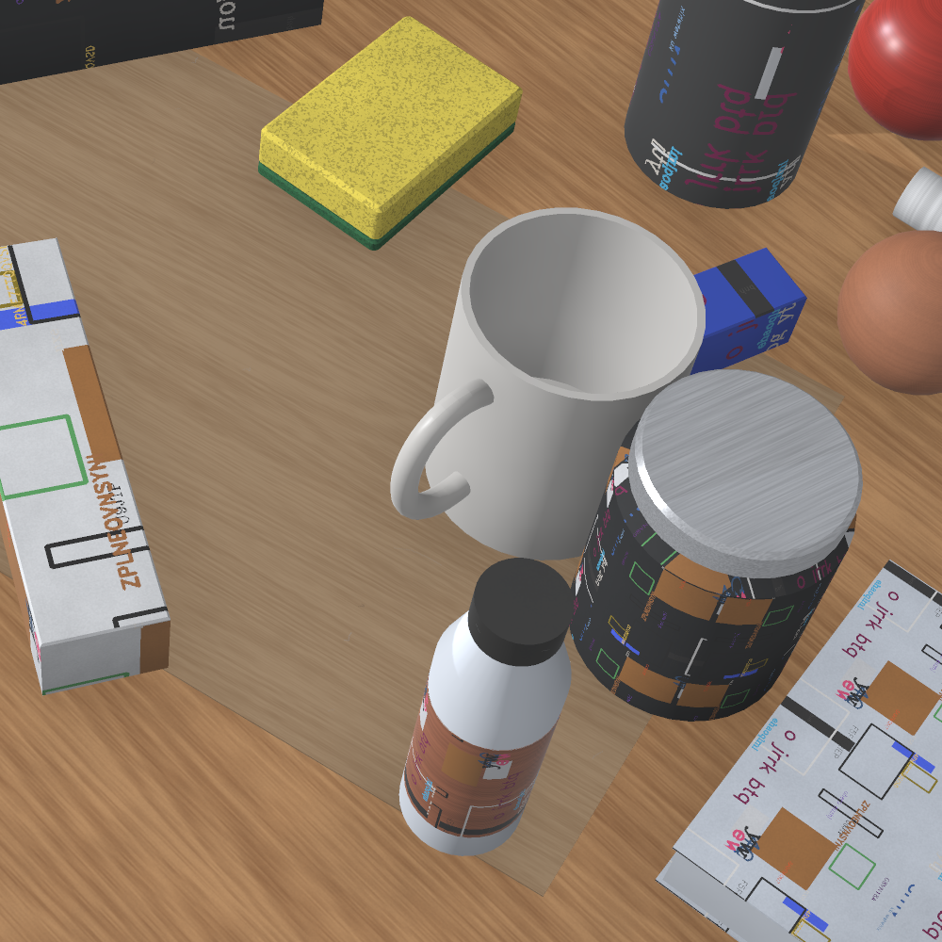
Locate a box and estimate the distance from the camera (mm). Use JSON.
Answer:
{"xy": [69, 491], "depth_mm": 720}

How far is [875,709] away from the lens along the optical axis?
0.726 meters

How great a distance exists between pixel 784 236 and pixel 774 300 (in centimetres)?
7.4

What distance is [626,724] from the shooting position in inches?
29.09

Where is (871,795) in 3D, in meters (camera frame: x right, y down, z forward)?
(0.138, 0.112, 0.706)

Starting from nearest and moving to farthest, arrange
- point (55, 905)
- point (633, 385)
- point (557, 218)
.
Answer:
point (55, 905) < point (557, 218) < point (633, 385)

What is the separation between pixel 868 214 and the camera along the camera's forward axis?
0.905 meters

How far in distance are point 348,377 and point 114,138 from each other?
15.5cm

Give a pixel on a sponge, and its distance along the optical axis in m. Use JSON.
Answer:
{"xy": [389, 132], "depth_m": 0.854}

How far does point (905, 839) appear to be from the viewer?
698 mm

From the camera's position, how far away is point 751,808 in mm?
696

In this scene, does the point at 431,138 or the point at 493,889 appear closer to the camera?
the point at 493,889

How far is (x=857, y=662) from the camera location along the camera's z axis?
736 mm

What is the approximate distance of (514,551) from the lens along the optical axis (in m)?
0.771

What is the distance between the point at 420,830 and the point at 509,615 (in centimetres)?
12.8

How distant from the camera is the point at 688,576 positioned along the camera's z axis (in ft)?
2.189

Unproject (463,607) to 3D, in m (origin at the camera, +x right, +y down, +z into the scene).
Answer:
(-0.003, 0.050, 0.757)

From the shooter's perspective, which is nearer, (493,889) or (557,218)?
(493,889)

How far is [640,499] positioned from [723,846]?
121 millimetres
